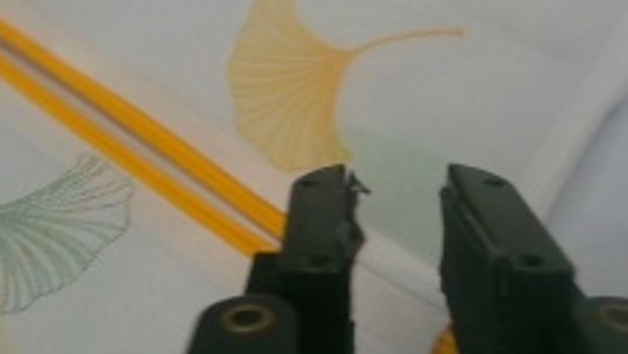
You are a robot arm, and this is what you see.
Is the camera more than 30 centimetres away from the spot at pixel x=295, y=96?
No
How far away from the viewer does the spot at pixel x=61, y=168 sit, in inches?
Approx. 6.6 inches
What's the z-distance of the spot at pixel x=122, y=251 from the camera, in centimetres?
Approx. 14.5 centimetres
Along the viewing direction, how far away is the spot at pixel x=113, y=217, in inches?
Approx. 6.0 inches
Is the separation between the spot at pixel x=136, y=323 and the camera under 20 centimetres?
Yes
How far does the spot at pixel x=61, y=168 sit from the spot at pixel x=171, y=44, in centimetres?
Approx. 4.5 centimetres
